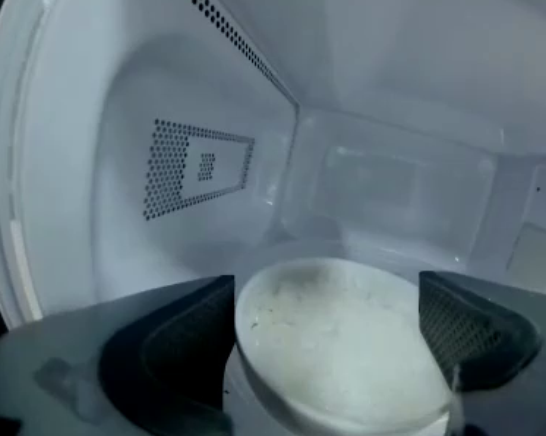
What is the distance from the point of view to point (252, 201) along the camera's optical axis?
0.250 metres

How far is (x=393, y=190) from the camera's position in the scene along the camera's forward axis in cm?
24.5

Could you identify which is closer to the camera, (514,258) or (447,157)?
(514,258)

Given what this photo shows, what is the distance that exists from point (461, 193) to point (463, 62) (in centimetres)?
19.5

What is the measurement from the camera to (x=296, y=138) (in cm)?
26.2

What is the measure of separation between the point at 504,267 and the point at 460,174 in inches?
4.87

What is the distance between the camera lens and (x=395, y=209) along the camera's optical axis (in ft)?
0.823

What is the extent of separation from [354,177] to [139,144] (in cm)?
22.7

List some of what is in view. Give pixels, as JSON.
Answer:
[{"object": "white bowl", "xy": [340, 351]}]

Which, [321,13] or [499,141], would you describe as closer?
[321,13]

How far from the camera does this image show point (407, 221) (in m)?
0.250

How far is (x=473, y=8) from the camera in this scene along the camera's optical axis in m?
0.042

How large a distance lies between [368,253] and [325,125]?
0.569ft

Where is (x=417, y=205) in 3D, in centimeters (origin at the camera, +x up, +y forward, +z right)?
(0.9, 23.9, 17.9)

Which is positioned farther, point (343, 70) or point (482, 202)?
point (482, 202)

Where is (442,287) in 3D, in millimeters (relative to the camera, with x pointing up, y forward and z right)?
(-28, 65, 58)

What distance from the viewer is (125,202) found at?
0.110m

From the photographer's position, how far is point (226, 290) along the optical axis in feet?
0.281
